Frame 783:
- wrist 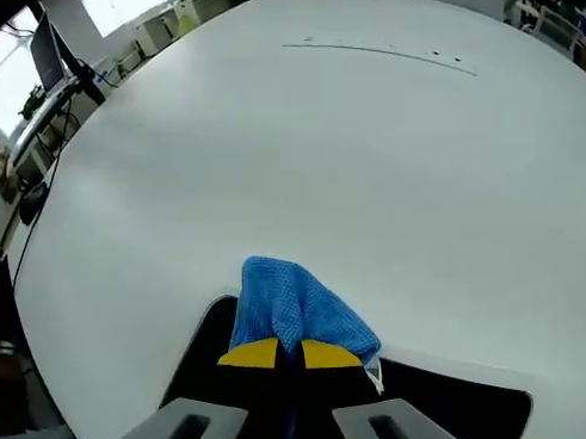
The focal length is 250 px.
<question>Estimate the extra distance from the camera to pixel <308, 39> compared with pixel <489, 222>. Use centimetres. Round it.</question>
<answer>Roughly 20cm</answer>
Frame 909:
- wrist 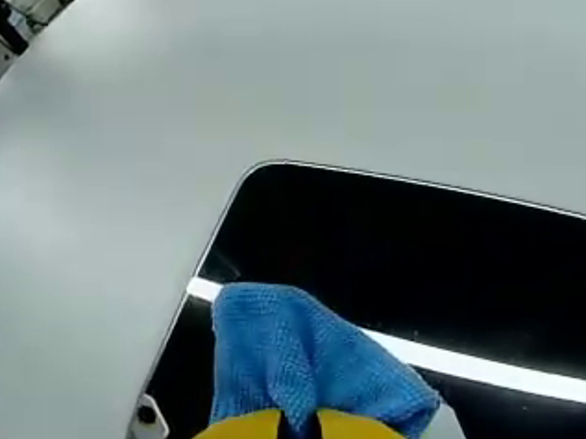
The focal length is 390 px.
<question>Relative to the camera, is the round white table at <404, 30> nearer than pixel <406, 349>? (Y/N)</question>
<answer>N</answer>
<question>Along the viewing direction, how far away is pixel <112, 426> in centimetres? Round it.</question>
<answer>Roughly 15cm</answer>
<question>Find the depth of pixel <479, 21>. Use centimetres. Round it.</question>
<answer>Roughly 22cm</answer>
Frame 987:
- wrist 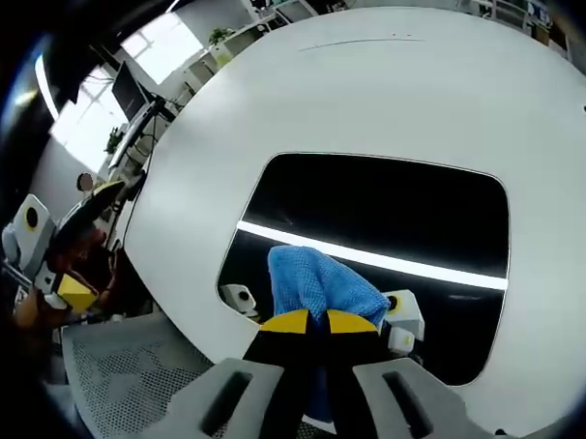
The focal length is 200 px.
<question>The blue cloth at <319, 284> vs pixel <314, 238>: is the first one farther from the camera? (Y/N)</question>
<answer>N</answer>
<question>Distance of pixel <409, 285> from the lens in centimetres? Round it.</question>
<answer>Roughly 11cm</answer>
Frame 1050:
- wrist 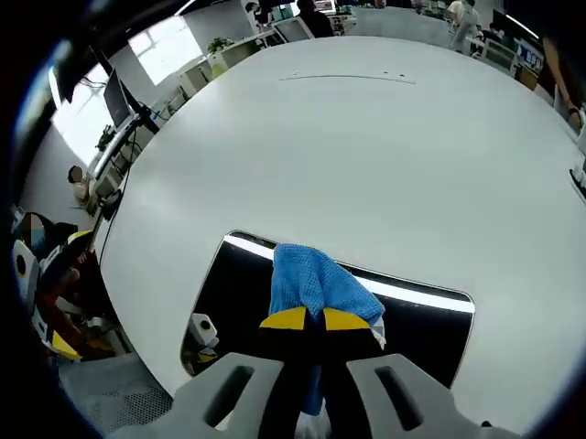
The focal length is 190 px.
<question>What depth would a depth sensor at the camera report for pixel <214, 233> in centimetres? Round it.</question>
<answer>Roughly 19cm</answer>
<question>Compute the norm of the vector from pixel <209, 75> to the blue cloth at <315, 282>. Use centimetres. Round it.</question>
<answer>Roughly 499cm</answer>
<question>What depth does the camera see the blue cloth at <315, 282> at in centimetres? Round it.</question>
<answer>Roughly 11cm</answer>
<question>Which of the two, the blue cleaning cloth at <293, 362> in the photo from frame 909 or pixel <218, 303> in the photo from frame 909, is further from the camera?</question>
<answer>Pixel <218, 303> in the photo from frame 909</answer>
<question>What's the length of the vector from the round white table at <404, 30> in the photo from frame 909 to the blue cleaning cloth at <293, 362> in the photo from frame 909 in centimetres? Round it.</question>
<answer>Roughly 22cm</answer>
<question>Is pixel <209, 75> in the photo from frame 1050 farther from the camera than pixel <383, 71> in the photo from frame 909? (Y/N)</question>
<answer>Y</answer>
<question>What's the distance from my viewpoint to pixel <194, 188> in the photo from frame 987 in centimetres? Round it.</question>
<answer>Roughly 27cm</answer>
